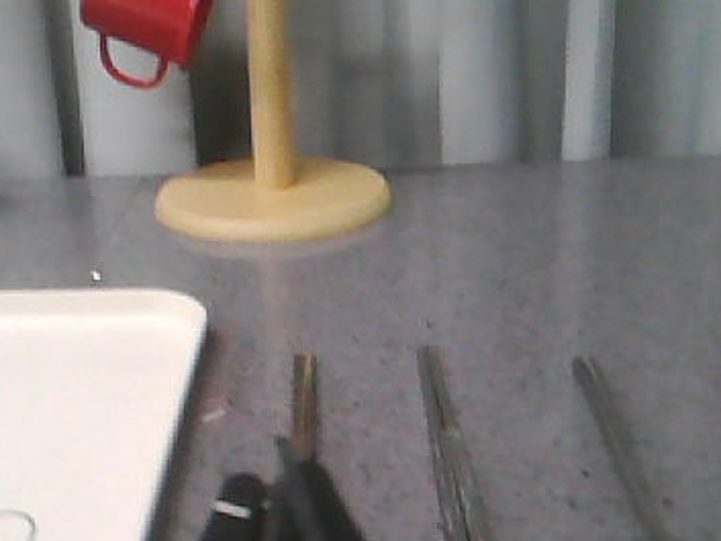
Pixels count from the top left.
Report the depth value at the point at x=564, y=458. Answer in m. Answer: 0.35 m
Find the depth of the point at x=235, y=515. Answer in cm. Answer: 10 cm
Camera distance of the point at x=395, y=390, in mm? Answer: 402 mm
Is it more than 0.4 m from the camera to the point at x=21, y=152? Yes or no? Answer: yes
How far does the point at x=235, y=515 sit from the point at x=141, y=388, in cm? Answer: 31 cm
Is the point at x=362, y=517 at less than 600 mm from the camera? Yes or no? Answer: yes
